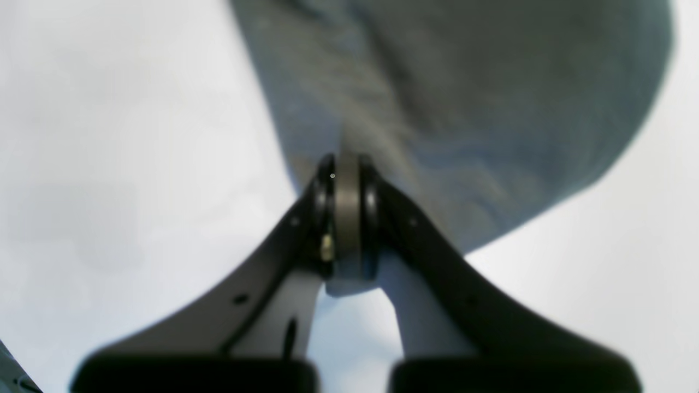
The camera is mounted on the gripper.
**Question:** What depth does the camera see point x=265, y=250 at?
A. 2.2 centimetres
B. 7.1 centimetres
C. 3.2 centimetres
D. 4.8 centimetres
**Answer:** B.

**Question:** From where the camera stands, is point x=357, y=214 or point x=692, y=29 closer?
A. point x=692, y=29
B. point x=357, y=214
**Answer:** B.

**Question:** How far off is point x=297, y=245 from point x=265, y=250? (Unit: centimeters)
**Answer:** 0.8 centimetres

